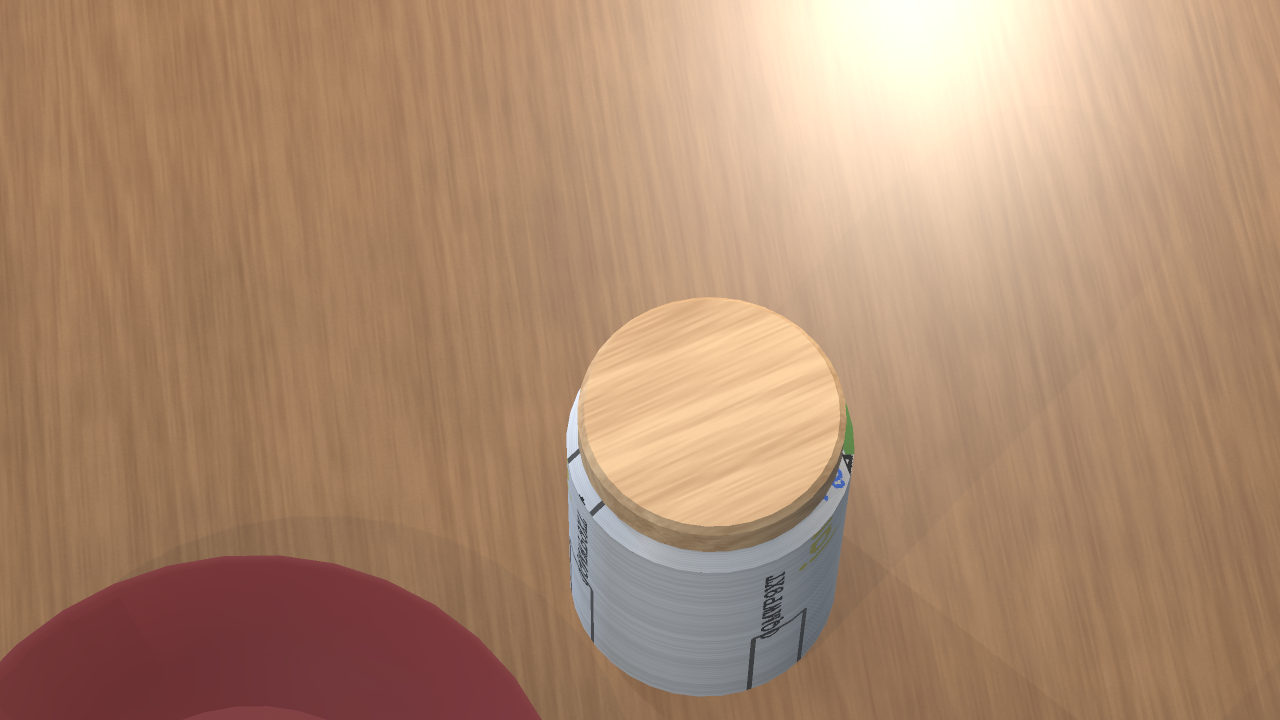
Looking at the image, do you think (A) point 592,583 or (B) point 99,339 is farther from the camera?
(B) point 99,339

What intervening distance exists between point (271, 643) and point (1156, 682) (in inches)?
11.14

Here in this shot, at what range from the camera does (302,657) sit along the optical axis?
1058mm

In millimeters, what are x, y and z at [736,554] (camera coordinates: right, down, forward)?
(28, 57, 975)

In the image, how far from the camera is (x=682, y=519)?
0.962 m

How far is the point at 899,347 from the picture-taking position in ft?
3.691

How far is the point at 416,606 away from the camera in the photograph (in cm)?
105.3

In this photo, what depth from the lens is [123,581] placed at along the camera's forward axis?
1056mm

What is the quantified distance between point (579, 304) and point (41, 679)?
0.223 meters

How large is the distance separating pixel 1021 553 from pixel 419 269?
22.7 centimetres

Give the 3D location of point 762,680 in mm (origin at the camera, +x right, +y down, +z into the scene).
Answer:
(39, 102, 1056)

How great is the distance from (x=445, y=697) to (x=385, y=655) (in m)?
0.024

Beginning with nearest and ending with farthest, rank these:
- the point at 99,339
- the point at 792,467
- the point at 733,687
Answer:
the point at 792,467, the point at 733,687, the point at 99,339

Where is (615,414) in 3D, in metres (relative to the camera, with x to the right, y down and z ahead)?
(-0.007, 0.016, 0.978)

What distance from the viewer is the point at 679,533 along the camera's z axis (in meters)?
0.963

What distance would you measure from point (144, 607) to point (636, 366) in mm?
187

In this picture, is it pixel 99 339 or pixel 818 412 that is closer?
pixel 818 412

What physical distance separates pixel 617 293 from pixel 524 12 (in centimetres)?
12.0

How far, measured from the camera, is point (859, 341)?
3.695ft

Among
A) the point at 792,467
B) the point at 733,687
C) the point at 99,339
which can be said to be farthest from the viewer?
the point at 99,339

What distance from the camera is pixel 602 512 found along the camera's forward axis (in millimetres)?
982

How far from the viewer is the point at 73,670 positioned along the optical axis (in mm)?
1049
